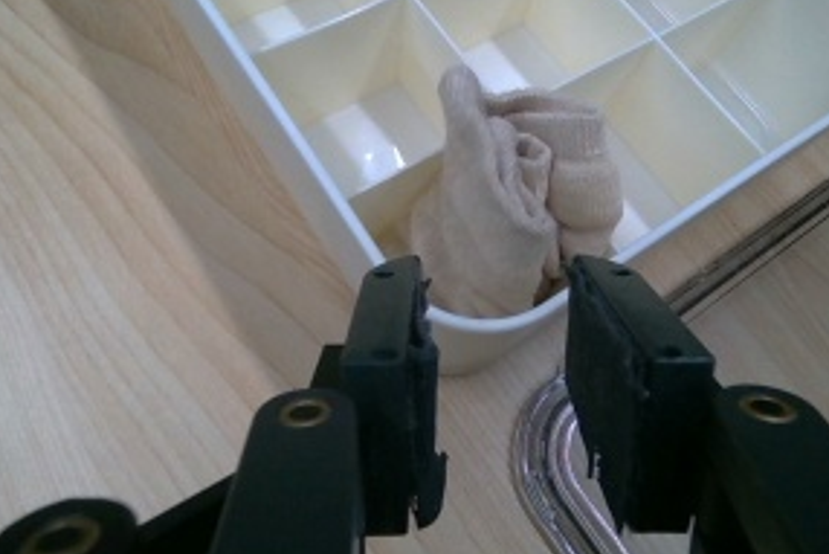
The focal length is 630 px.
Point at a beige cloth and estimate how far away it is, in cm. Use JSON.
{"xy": [517, 210], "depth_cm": 15.4}
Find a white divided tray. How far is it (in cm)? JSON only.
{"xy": [726, 24], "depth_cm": 23.8}
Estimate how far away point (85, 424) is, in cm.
19.2
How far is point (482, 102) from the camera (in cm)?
15.9
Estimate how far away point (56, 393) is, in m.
0.19
